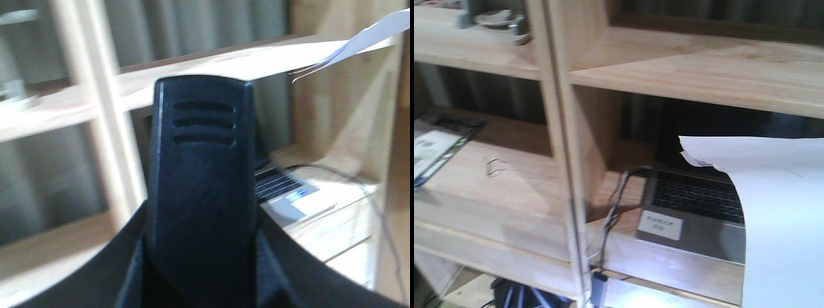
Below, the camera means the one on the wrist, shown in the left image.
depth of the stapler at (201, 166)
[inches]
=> around 3.6 in
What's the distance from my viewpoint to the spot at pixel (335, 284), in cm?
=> around 6.4 cm
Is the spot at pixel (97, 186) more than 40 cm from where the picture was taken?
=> yes
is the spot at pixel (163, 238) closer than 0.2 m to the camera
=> yes
